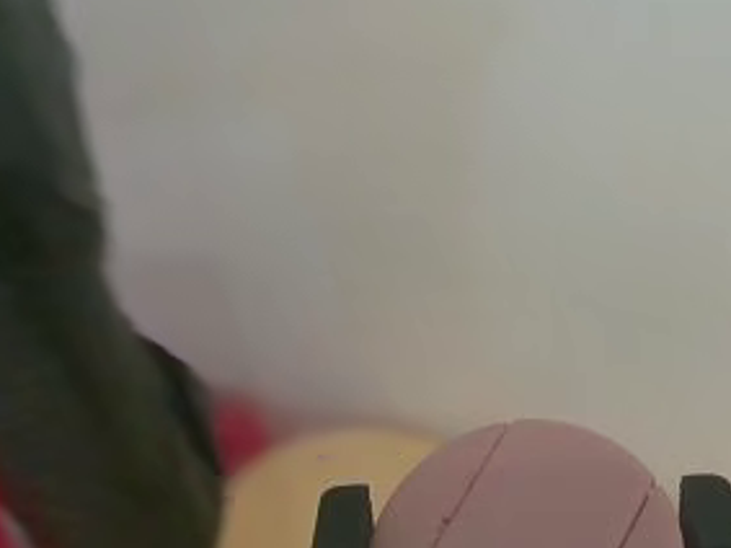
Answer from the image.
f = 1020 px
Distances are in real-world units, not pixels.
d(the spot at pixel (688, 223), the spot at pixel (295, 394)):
20.8 centimetres
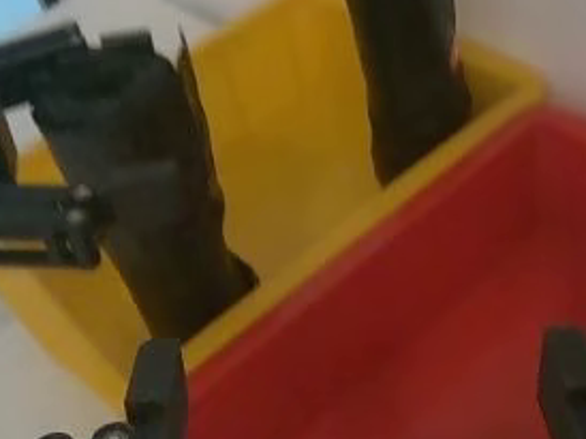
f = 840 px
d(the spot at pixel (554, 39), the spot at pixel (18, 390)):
30.0 centimetres
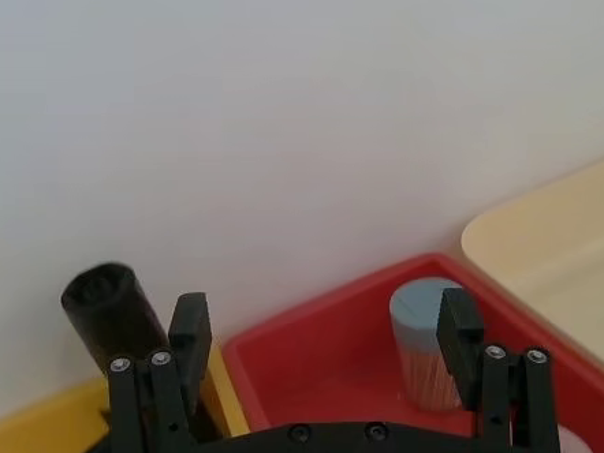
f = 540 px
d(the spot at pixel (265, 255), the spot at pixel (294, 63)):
13.1 centimetres
